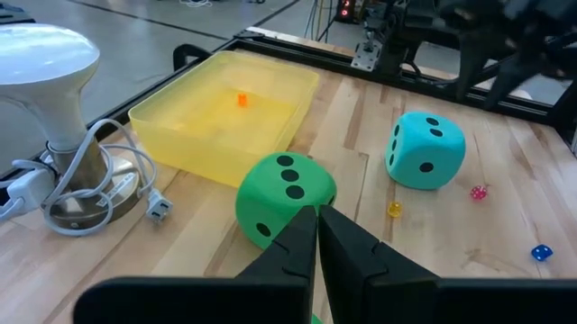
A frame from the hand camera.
### Suppose the image were accidentally flipped horizontally. Would the teal die at (425, 148) then show up to the left or right of the small purple die at (542, 252)?
(a) left (b) right
b

### From the camera's perspective, is 'to the left of the small purple die at (542, 252)' a wrong description of where the teal die at (425, 148) is?
(a) yes (b) no
b

